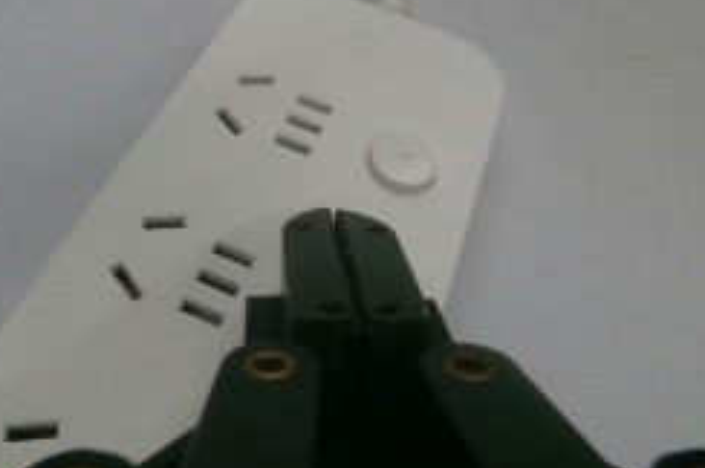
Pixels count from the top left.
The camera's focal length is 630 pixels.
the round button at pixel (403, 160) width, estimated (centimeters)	1.4
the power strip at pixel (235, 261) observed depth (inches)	4.5
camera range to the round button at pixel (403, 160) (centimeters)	12.7
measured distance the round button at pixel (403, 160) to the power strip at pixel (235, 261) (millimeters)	41
